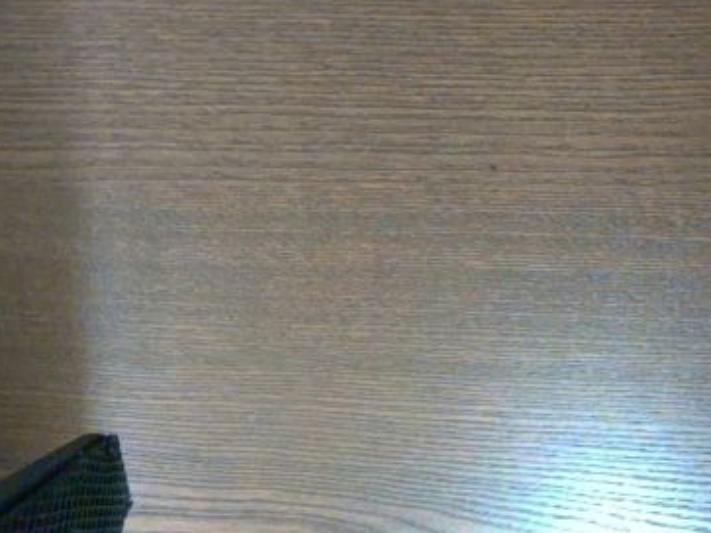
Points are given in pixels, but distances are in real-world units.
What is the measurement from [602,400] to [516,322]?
52 millimetres

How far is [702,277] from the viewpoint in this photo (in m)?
0.256

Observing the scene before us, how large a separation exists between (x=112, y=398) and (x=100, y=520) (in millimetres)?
229

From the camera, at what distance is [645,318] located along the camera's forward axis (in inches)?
10.34

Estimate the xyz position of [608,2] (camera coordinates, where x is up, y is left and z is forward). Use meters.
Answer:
(0.107, -0.102, 0.242)

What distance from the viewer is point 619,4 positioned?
0.242 meters

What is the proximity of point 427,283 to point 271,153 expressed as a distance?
0.287 ft

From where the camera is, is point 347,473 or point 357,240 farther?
point 347,473

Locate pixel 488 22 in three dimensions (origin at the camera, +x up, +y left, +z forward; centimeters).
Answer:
(10.0, -5.5, 25.2)

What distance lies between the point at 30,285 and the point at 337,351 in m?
0.144

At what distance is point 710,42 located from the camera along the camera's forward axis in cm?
23.8

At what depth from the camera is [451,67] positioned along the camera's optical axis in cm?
25.7

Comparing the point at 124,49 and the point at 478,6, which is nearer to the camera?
the point at 478,6

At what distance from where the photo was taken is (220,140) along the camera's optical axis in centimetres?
27.9

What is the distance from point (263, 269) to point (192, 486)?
11.0 cm

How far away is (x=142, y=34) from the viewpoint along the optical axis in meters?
0.276

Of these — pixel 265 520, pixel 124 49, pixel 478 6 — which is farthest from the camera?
pixel 265 520

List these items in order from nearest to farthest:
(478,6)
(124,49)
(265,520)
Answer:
1. (478,6)
2. (124,49)
3. (265,520)

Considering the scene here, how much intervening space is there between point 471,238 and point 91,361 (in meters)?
0.183

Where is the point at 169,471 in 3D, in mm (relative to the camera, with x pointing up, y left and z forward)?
(-95, 86, 311)

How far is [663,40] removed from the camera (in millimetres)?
241

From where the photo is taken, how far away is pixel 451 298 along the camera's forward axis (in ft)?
0.902

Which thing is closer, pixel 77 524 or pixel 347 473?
pixel 77 524
